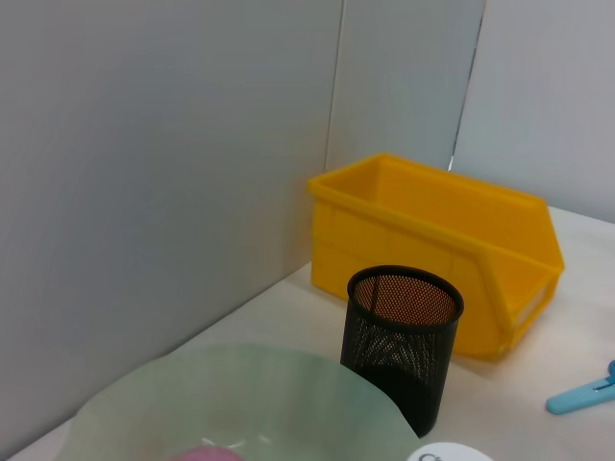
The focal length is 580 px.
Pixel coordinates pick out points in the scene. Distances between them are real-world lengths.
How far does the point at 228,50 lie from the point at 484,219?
311mm

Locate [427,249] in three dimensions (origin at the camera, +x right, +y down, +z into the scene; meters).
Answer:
(0.109, 0.014, 0.505)

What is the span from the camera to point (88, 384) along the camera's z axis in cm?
44.0

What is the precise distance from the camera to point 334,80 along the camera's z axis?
58.7 centimetres

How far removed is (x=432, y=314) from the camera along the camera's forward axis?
0.453 metres

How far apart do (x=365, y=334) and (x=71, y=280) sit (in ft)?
0.663

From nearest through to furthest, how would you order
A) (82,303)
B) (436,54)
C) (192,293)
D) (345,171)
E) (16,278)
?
(16,278), (82,303), (192,293), (345,171), (436,54)

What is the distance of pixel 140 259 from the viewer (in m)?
0.442

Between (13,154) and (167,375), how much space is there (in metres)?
0.171

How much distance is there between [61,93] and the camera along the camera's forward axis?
0.345 m

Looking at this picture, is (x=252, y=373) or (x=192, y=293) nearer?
(x=252, y=373)

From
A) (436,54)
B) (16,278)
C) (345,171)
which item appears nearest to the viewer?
(16,278)

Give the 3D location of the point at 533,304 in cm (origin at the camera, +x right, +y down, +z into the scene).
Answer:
(21.1, 6.5, 53.5)

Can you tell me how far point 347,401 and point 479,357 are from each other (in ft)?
0.604

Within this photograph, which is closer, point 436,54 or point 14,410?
point 14,410

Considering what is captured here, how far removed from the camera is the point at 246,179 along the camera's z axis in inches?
20.41

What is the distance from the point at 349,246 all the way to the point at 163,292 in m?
0.184

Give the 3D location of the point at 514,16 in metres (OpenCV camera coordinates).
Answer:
(0.303, -0.308, 0.840)

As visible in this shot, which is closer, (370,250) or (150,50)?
(150,50)

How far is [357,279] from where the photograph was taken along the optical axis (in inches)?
17.36

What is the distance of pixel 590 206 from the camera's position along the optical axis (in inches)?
34.25

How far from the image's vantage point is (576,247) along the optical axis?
0.761 metres

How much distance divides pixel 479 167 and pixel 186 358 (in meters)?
0.672
